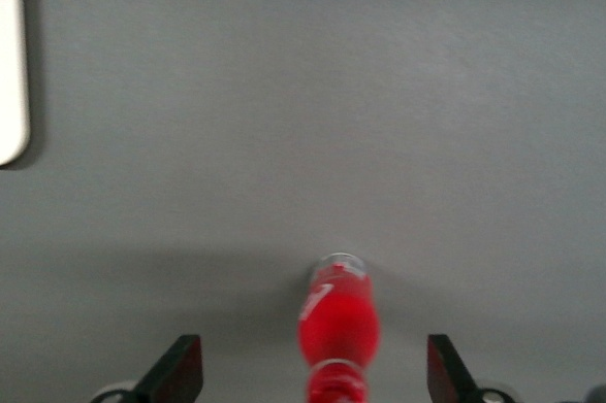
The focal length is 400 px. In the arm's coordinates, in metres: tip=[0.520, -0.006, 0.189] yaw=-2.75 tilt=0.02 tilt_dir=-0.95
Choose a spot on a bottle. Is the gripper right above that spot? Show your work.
Bottle: pixel (338, 320)
Going straight down, the gripper lands at: (326, 241)
Offset right in the image: about 0.010 m
Offset up in the image: about -0.019 m
Image right, in the arm's axes = (cos(yaw), sin(yaw)) = (cos(-2.75), sin(-2.75)) = (-0.924, -0.382)
Image up, in the arm's axes = (-sin(yaw), cos(yaw)) = (0.382, -0.924)
Move = offset right * image right + offset up * image up = 0.010 * (-0.924, -0.382) + (-0.019) * (0.382, -0.924) = (-0.016, 0.014) m
Target = tip + move = (0.520, -0.006) + (-0.016, 0.014) = (0.504, 0.008) m
Distance to move = sqrt((-0.016)^2 + 0.014^2) = 0.021 m
Lined up (within 0.02 m)? 0.021 >= 0.02, so no
